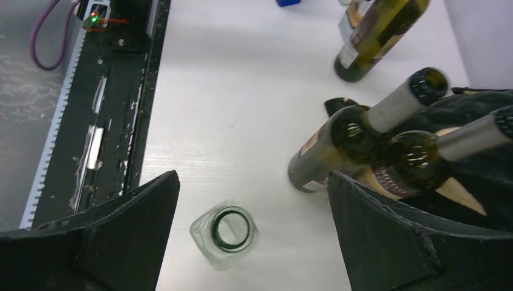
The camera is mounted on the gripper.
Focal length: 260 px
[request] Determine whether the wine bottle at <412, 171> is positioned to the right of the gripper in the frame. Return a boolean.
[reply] true
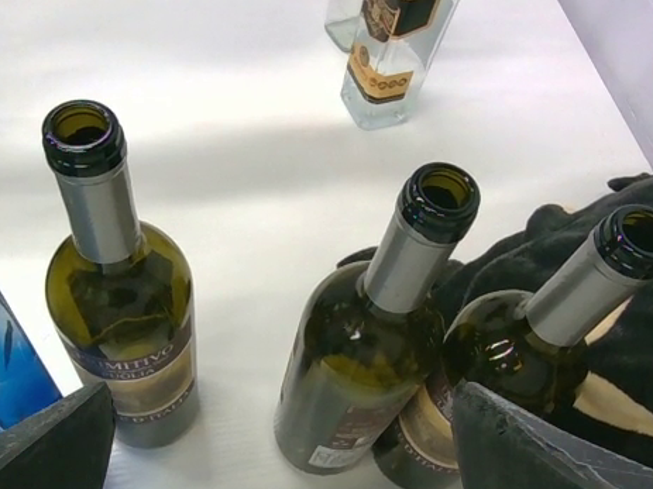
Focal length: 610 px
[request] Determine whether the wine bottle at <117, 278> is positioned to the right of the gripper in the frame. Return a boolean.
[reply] false
